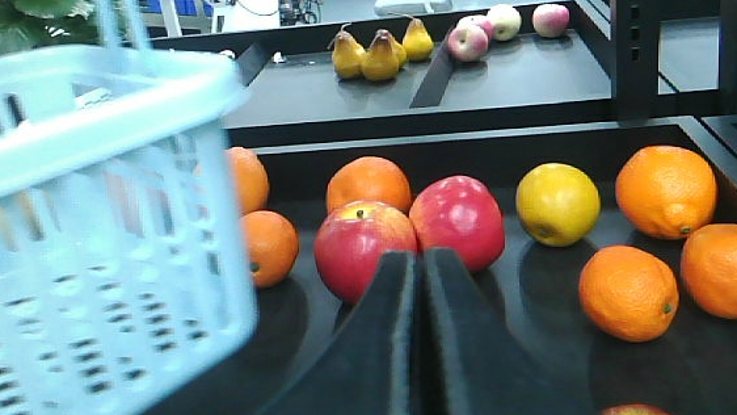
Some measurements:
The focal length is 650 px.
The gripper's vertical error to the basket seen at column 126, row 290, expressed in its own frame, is 116 millimeters down.
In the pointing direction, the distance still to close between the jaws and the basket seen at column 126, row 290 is 174 millimeters.
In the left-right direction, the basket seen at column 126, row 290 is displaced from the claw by 144 millimeters to the left.
